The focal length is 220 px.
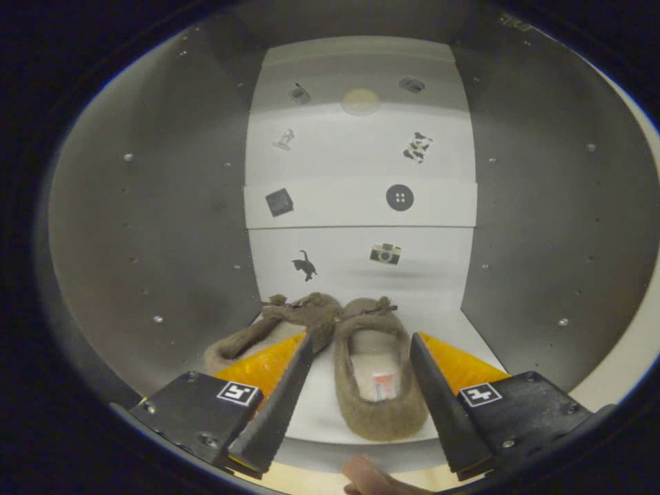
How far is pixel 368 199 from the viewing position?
28.6cm

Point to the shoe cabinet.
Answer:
(140, 226)

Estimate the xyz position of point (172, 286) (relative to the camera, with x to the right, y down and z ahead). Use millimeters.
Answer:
(-157, 42, 172)

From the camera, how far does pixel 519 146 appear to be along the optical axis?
0.142m

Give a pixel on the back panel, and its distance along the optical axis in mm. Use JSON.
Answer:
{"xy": [359, 158], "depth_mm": 275}

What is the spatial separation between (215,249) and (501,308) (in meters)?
0.357

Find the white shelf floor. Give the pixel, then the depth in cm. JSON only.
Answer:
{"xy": [317, 412], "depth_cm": 14.4}

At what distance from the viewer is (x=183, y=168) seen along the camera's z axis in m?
0.177

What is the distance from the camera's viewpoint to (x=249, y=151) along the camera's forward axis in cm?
29.2

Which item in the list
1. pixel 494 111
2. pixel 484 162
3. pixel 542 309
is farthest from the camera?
pixel 484 162

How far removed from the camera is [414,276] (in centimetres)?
30.1

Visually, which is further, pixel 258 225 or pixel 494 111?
pixel 258 225

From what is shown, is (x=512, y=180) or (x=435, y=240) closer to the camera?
(x=512, y=180)

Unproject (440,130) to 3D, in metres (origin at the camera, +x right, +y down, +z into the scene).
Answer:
(0.152, -0.197, 0.247)

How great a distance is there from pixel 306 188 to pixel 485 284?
29.1cm

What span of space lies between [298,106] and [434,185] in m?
0.243

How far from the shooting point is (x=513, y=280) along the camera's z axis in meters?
0.180

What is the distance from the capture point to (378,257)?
0.302 meters

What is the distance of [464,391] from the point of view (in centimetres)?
5.9

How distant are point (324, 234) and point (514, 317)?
271 mm
